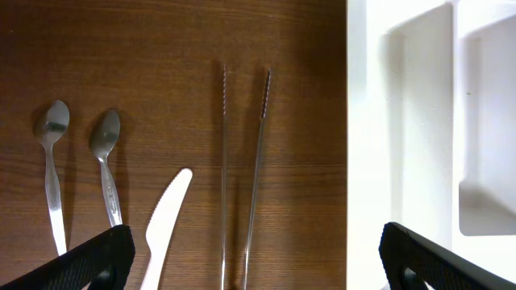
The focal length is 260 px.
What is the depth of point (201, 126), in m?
0.24
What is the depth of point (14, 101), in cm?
22.8
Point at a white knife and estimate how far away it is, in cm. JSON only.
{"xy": [162, 222], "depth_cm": 23.7}
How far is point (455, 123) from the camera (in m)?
0.21
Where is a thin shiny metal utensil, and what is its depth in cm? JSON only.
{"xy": [51, 126], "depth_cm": 22.9}
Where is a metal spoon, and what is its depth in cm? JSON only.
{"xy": [102, 139], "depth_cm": 23.3}
